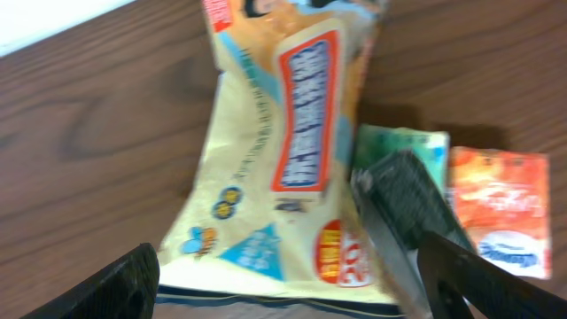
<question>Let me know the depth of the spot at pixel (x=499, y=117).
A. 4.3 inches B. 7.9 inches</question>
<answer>B. 7.9 inches</answer>
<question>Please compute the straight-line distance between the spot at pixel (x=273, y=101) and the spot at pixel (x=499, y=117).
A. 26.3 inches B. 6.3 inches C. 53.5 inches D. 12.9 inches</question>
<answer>B. 6.3 inches</answer>
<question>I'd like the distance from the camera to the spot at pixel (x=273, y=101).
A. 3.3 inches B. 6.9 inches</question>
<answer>B. 6.9 inches</answer>
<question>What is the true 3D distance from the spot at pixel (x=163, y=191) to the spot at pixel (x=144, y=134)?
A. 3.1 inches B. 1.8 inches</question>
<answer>B. 1.8 inches</answer>
